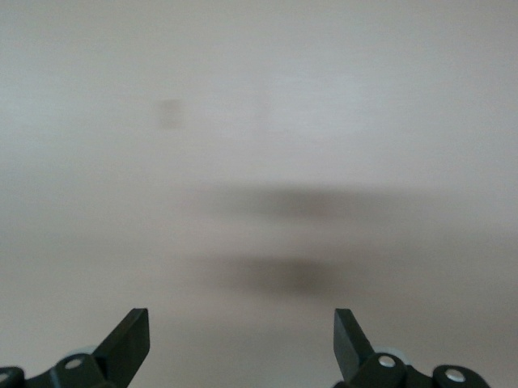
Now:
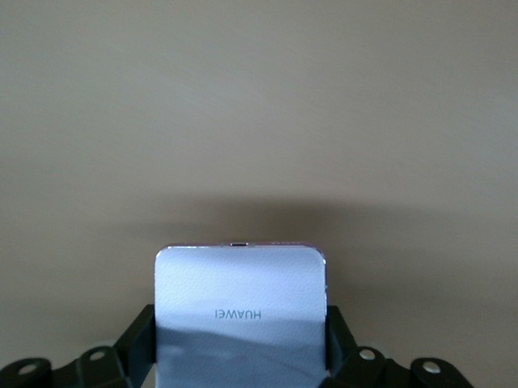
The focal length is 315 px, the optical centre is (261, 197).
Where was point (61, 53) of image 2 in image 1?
[436, 167]
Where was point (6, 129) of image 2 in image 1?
[392, 218]
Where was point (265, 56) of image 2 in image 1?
out of view
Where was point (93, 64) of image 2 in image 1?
[458, 173]
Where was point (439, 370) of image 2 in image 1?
on the gripper
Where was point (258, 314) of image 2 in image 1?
out of view
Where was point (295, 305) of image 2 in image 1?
out of view
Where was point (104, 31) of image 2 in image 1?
[468, 151]
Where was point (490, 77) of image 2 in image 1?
out of view
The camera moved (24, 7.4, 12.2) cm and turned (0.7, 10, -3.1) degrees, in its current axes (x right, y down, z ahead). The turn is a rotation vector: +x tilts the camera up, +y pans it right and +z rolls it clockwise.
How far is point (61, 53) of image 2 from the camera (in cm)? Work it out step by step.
In image 1: (436, 167)
Lens distortion: small
Corrected for the turn = (436, 167) rotated by (-0.7, -10, 3.1) degrees = (371, 180)
Parallax in x = 371 − 61 = 310 px
Pixels from centre = 371 − 261 = 110 px
Depth = (focal length × move right − pixels from centre × move ahead) ÷ parallax = (315 × 24 − 110 × 12.2) ÷ 310 = (7560 − 1342) ÷ 310 = 6218 ÷ 310 = 20.1 cm
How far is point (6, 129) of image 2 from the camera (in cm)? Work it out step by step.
In image 1: (392, 218)
Lens distortion: small
Corrected for the turn = (392, 218) rotated by (-0.7, -10, 3.1) degrees = (330, 226)
Parallax in x = 330 − 6 = 324 px
Pixels from centre = 330 − 261 = 69 px
Depth = (focal length × move right − pixels from centre × move ahead) ÷ parallax = (315 × 24 − 69 × 12.2) ÷ 324 = (7560 − 841.8) ÷ 324 = 6718.2 ÷ 324 = 20.7 cm
